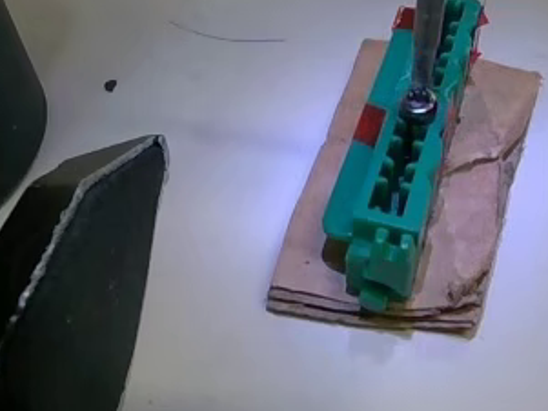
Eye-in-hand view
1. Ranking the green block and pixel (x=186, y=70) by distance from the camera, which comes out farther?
pixel (x=186, y=70)
